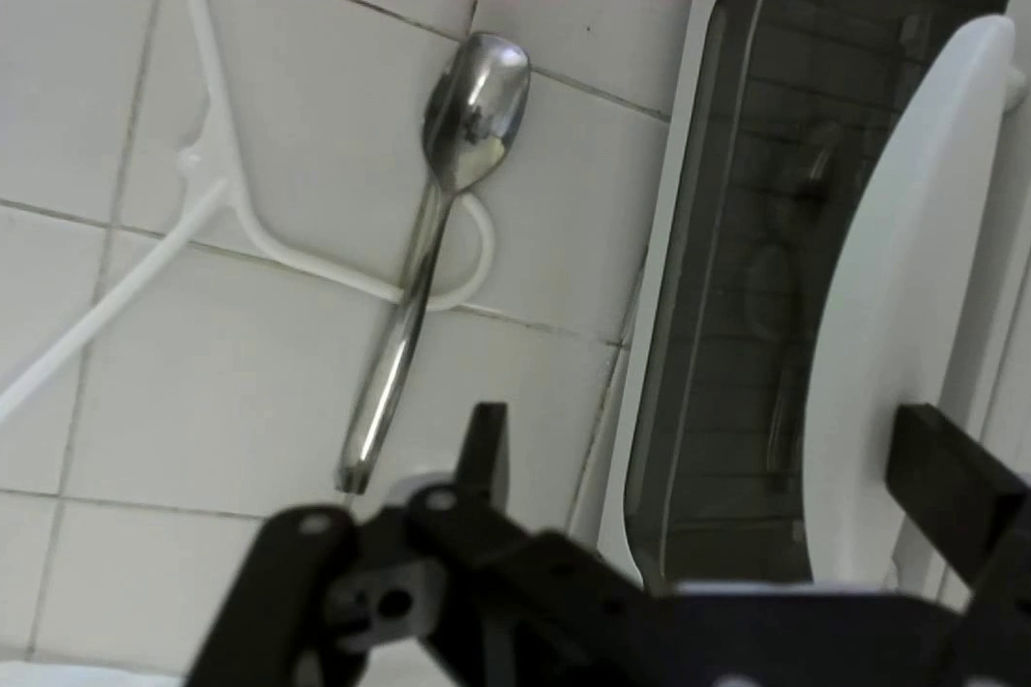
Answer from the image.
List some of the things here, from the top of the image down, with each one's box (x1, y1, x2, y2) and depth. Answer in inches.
1. white plastic hanger: [802, 16, 1026, 584], 6.1 in
2. metal spoon: [336, 33, 531, 494], 11.1 in

